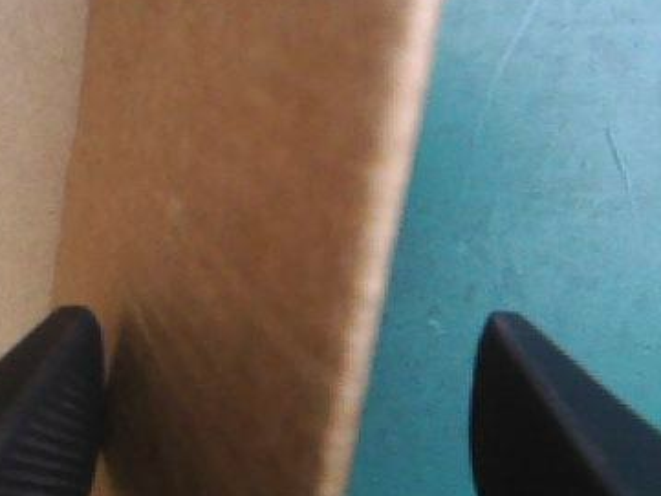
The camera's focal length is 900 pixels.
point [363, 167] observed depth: 7.7 centimetres
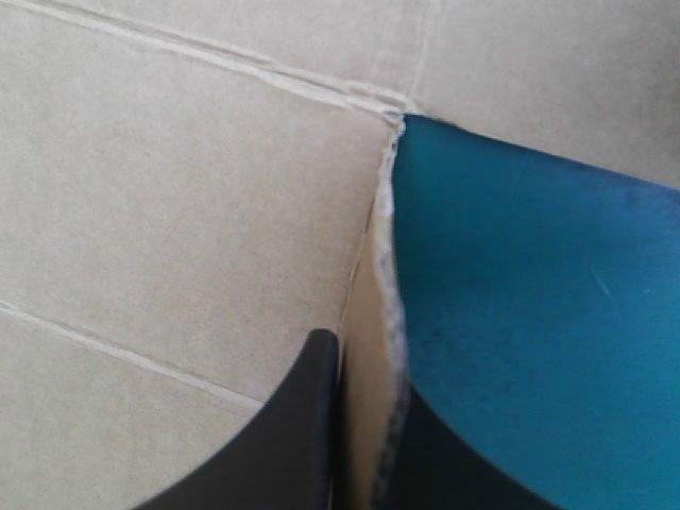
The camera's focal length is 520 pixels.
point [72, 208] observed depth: 16.2 centimetres
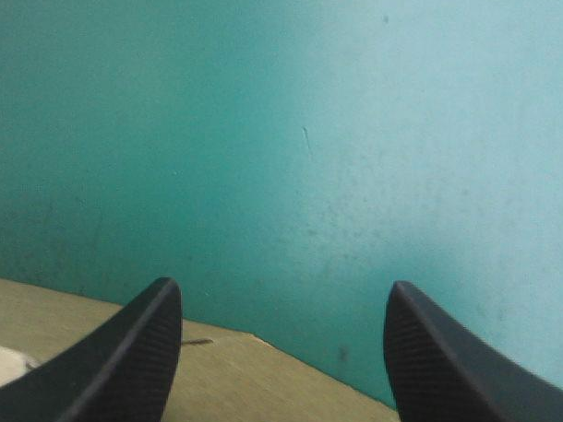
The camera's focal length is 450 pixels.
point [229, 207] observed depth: 31.3 centimetres
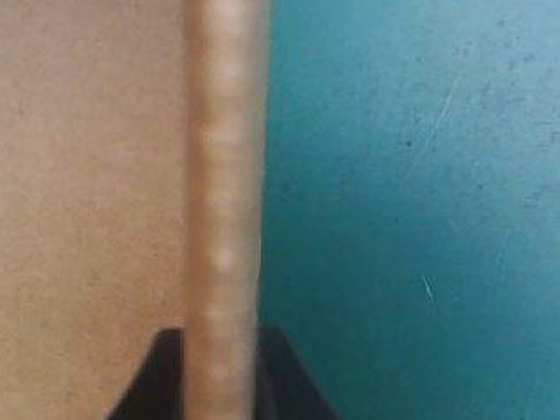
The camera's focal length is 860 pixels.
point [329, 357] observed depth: 34.2 centimetres
